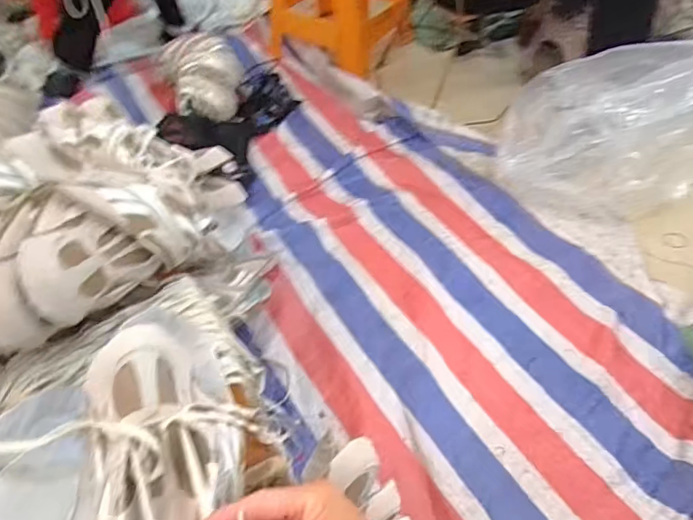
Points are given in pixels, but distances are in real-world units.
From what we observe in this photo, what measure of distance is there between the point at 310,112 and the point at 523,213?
64.4 cm

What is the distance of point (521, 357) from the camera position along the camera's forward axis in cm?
92.8

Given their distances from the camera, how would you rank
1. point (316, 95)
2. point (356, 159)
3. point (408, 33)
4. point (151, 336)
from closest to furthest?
point (151, 336)
point (356, 159)
point (316, 95)
point (408, 33)

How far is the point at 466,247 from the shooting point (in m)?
1.09

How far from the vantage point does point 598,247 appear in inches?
42.59

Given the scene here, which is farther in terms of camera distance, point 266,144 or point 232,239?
point 266,144

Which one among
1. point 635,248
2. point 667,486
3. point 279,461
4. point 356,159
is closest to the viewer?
point 279,461

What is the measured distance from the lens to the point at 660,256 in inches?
42.25

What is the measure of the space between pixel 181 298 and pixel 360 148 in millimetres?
797

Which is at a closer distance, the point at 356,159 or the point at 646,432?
the point at 646,432

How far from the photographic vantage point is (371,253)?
1.08m

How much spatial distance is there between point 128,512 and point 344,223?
0.82 meters

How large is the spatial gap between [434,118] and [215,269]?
0.80m

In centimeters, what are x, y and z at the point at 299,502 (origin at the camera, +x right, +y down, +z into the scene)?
(-3.1, 15.7, 31.6)

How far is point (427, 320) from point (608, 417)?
346mm

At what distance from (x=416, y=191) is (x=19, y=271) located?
0.88 meters

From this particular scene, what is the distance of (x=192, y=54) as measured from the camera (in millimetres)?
1242

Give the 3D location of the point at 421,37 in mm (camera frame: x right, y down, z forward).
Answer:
(255, -765, 1693)

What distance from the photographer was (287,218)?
1152 mm

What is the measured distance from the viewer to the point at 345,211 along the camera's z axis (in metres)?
1.16

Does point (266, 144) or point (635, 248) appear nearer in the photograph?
point (635, 248)

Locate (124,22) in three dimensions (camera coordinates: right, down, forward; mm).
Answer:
(-637, -678, 1383)

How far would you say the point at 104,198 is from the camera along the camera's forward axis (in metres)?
0.55
